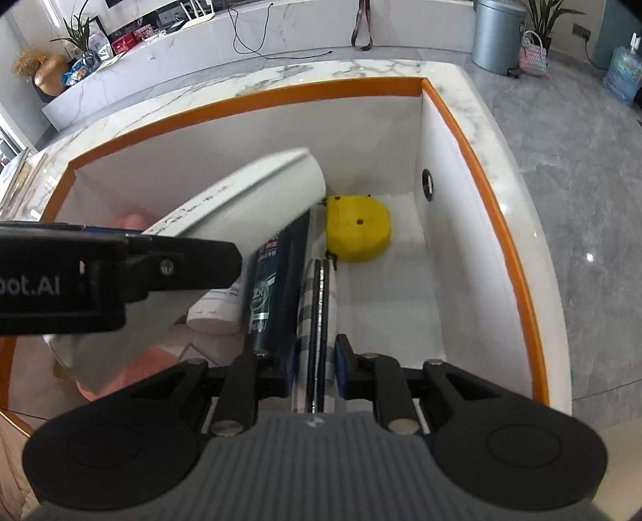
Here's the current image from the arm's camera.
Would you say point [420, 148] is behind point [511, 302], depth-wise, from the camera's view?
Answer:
Yes.
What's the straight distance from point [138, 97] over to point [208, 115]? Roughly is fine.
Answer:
194 cm.
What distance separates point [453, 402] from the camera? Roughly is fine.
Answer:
6 cm.
